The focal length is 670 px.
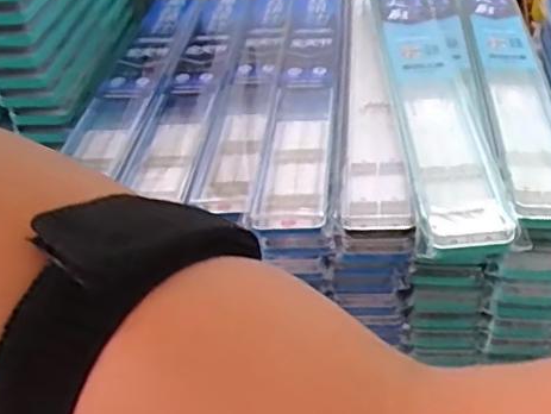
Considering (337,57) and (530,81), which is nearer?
(530,81)

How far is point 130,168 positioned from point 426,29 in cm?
31.0

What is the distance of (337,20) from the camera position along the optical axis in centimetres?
74.8

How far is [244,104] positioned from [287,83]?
45 millimetres

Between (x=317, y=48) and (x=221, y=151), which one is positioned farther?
(x=317, y=48)

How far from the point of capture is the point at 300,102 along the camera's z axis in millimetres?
626

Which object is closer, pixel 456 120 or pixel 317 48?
pixel 456 120

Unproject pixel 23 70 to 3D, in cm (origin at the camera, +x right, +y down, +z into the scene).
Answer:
(-24.7, -13.7, 71.6)

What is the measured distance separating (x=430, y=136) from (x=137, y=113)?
0.295 meters

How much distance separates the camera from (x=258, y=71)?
2.277 feet

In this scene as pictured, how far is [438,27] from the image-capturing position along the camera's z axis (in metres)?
0.660

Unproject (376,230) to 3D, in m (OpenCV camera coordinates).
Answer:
(0.075, 0.017, 0.492)

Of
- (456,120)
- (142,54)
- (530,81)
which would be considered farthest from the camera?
(142,54)

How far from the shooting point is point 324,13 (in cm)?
76.1

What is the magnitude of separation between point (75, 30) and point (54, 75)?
8.0 centimetres

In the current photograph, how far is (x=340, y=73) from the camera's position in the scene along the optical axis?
0.653 metres

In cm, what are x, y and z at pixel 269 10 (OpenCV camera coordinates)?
(-0.5, -23.9, 82.1)

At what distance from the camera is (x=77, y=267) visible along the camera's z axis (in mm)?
128

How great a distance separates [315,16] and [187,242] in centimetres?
66.4

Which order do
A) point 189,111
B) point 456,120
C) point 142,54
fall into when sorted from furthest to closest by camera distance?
point 142,54 > point 189,111 > point 456,120

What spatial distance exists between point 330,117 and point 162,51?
0.251m

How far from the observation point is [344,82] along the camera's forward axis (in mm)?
641

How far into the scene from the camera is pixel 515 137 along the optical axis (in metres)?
0.540
